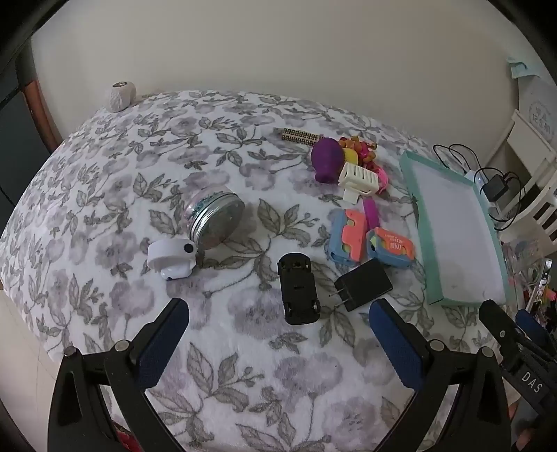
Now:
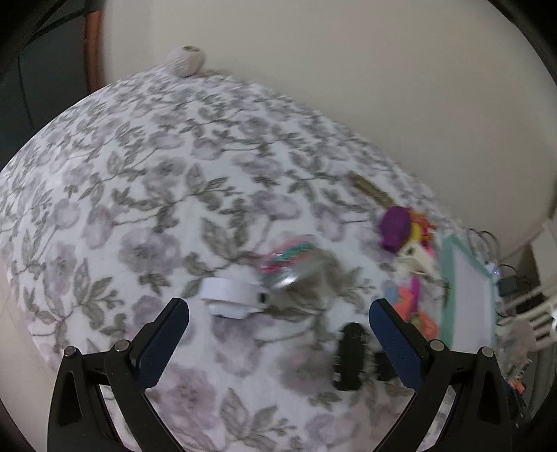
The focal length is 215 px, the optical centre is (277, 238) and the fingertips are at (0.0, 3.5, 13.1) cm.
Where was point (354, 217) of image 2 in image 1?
[285, 165]
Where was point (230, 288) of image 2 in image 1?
[163, 247]
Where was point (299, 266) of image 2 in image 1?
[209, 209]
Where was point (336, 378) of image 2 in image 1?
[285, 311]
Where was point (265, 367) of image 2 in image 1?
[217, 315]
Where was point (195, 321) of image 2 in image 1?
[154, 290]
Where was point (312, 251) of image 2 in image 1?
[219, 194]
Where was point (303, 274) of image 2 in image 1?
[213, 214]
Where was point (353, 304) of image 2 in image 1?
[297, 239]
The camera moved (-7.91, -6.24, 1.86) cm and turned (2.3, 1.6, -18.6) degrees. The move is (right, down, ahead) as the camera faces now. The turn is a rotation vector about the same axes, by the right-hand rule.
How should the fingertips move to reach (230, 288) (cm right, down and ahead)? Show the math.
In image 1: (163, 247)
Lens distortion: too large to triangulate
Depth by eye ≈ 16.7 cm
Right of the camera ≈ -3.8 cm
Down from the camera ≈ 4.0 cm
Offset = (right, down, depth) - fingertips = (-3.8, 4.0, 16.7) - (0.0, 3.5, 13.1) = (-3.8, 0.5, 3.6) cm
Is that point where the fingertips would close? no
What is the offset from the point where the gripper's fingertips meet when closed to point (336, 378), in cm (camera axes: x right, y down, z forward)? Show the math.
In image 1: (285, 311)
Lens distortion: too large to triangulate
Depth by eye ≈ 17.1 cm
Right of the camera ≈ 5.7 cm
Down from the camera ≈ 13.6 cm
Offset = (right, down, depth) - fingertips = (5.7, 13.6, 17.1) - (0.0, 3.5, 13.1) = (5.7, 10.1, 4.0) cm
Is that point where the fingertips would close? no
